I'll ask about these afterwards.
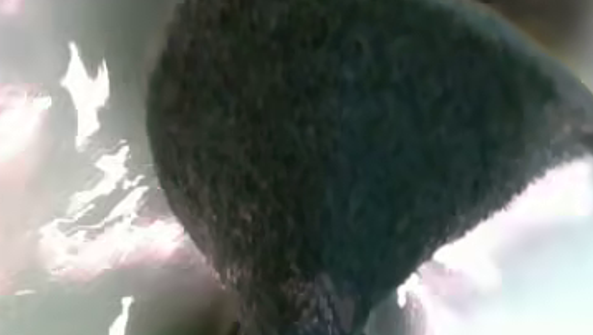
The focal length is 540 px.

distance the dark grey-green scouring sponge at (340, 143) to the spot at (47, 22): 5 cm
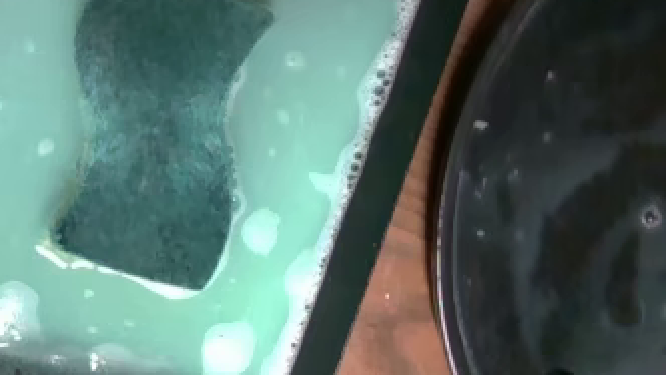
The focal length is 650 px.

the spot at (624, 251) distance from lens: 34 cm
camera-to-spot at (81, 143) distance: 25 cm
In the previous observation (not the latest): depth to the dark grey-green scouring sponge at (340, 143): 8 cm
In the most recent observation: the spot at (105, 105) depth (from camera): 24 cm
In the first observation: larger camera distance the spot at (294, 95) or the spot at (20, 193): the spot at (20, 193)
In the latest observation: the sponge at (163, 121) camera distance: 24 cm
